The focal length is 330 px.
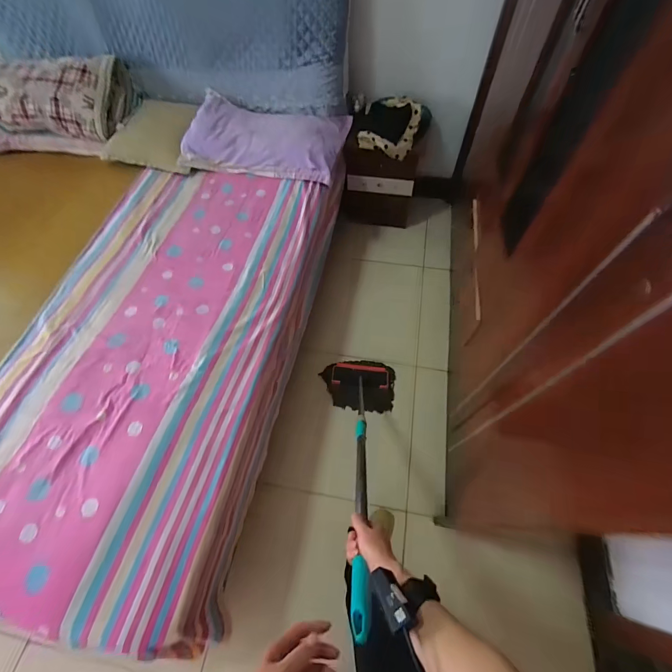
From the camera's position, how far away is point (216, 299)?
1.138 meters

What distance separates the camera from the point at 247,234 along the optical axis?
4.269 feet

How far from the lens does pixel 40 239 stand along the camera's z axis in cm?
128.4

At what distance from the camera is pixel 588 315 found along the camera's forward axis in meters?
0.533

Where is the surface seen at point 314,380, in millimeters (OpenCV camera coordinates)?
(-97, 201, 1479)

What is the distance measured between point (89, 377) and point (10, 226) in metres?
0.828

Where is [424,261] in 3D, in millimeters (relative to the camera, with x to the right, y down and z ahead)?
(493, -415, 1835)

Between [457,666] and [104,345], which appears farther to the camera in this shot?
[104,345]

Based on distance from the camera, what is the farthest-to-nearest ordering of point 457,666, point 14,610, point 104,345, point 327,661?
point 104,345
point 14,610
point 327,661
point 457,666

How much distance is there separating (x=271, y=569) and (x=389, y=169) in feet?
6.112

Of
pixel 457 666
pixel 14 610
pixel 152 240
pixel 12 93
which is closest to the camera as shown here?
pixel 457 666

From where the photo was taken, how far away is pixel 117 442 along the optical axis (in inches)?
35.34

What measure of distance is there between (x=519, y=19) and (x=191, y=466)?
1954mm

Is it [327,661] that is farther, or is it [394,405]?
[394,405]

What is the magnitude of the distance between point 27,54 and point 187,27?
0.831 meters

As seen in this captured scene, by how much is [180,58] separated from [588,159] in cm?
175.0

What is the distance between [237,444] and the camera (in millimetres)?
940

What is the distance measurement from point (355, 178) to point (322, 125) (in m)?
0.298

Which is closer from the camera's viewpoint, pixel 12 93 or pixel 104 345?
pixel 104 345

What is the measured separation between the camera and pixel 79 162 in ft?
4.775

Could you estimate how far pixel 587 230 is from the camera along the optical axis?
2.064 ft

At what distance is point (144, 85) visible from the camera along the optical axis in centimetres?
159.1

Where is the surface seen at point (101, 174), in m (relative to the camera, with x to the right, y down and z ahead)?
(-1.036, -0.714, 1.461)
